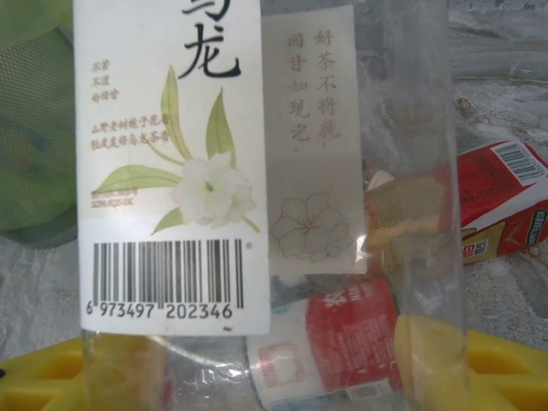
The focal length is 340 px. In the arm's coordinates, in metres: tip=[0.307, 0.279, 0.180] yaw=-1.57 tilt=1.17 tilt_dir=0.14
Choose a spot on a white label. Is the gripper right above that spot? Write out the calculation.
White label: at (174, 224)
Spot straight below the gripper: (278, 332)
Error right in the picture ≈ 0.002 m
Error up in the picture ≈ -0.002 m
Picture right, in the arm's axes = (cos(yaw), sin(yaw)) = (cos(-1.57), sin(-1.57)) = (0.001, -1.000)
Picture up, in the arm's axes = (-sin(yaw), cos(yaw)) = (1.000, 0.001)
Move = error right × picture right + error up × picture up = 0.002 × (0.001, -1.000) + (-0.002) × (1.000, 0.001) = (-0.002, -0.002) m
New position = tip + move = (0.307, 0.279) + (-0.002, -0.002) = (0.305, 0.277) m
Distance to move = √((-0.002)² + (-0.002)²) = 0.003 m
Lined up (within 0.02 m)? 0.003 < 0.02, so yes
